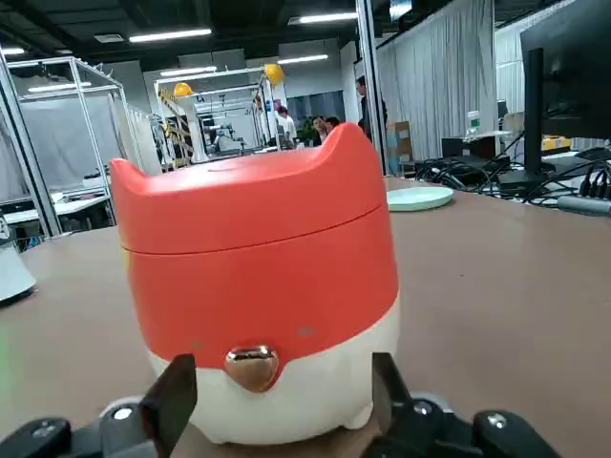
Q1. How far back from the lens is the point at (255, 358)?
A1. Approximately 18.4 cm.

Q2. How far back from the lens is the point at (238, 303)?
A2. Approximately 18.1 cm.

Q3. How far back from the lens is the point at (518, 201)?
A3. Approximately 77.9 cm.

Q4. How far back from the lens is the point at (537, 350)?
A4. Approximately 29.6 cm.

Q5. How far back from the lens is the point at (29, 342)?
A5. Approximately 46.2 cm.

